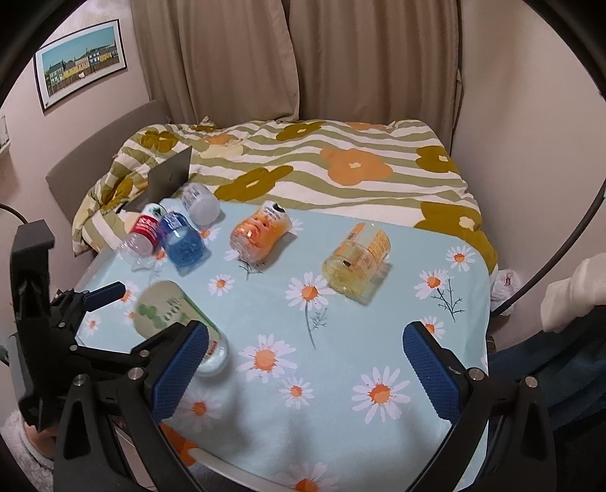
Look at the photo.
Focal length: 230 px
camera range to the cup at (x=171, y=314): 17.7 centimetres
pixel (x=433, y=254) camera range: 32.2 centimetres
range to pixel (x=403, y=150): 90.8 centimetres
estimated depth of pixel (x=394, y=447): 16.4 centimetres
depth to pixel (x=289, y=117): 127.1 centimetres
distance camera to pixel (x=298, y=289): 30.6 centimetres
